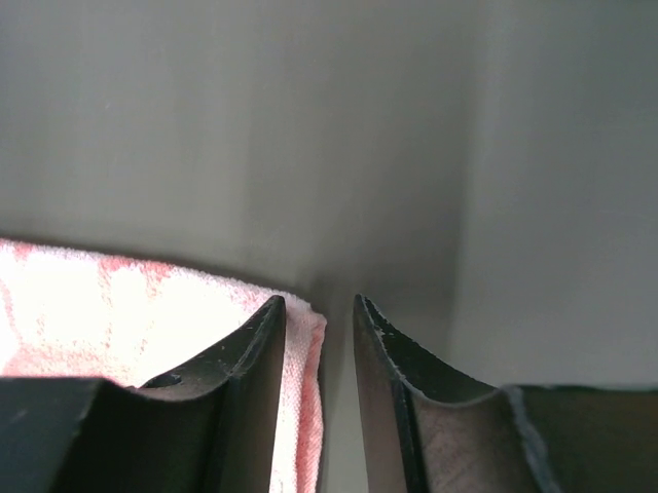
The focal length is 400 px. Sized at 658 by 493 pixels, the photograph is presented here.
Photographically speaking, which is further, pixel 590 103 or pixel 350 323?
pixel 350 323

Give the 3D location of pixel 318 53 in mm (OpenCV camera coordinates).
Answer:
(-4, -70, 143)

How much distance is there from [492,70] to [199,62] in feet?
0.36

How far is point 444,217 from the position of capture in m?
0.14

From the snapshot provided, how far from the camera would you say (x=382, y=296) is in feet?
0.48

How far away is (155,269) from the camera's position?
17.1 centimetres

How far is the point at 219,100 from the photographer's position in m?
0.16

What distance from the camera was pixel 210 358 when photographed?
87 mm

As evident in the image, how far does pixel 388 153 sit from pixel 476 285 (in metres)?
0.05

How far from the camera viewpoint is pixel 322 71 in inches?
5.64

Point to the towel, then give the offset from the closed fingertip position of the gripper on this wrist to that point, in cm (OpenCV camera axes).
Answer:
[104,309], offset (-9.9, 0.7, 3.3)

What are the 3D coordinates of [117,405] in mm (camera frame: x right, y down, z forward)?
(-18, 13, 34)

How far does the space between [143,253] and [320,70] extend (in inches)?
4.34

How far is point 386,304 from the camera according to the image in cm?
14.8

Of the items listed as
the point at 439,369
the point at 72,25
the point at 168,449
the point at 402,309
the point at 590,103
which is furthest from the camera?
the point at 72,25

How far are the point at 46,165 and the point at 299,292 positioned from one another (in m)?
0.14

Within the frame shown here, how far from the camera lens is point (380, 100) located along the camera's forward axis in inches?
5.45
